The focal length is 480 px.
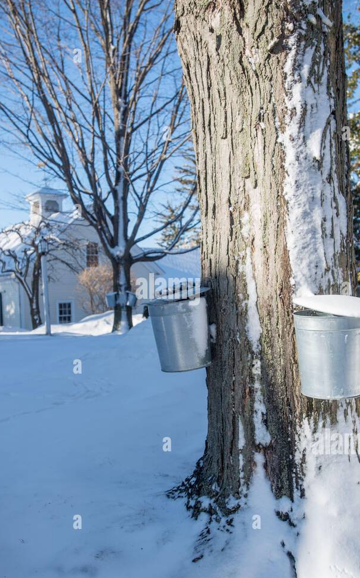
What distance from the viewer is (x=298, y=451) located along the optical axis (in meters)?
2.13

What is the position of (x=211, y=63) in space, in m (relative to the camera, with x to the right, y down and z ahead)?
(0.15, -1.10, 2.44)

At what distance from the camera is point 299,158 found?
2.20 meters

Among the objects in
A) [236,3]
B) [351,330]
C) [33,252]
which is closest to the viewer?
[351,330]

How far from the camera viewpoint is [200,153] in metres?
2.56

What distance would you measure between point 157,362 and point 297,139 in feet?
15.5

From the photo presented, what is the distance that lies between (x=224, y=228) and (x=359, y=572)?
1.59 metres

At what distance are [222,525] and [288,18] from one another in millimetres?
2329

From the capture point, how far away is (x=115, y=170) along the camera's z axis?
11.7 m

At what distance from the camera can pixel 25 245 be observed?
68.6 feet

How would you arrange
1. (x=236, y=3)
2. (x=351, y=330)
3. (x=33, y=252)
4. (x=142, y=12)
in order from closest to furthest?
(x=351, y=330) → (x=236, y=3) → (x=142, y=12) → (x=33, y=252)

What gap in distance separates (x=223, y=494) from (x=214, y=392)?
507 mm

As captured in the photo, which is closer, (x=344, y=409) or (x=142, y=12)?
(x=344, y=409)

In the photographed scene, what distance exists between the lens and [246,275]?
232cm

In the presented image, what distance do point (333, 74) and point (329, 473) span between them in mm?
1823

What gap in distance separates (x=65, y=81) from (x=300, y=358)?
33.6ft

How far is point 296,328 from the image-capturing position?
2.03 m

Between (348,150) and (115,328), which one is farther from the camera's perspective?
(115,328)

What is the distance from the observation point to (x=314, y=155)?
2.21 metres

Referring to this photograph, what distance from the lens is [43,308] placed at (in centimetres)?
2288

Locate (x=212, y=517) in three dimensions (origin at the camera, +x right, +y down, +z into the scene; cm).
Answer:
(16, 112, 230)

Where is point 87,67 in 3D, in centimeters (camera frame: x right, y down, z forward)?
(-198, -470, 1049)

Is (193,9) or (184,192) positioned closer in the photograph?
(193,9)
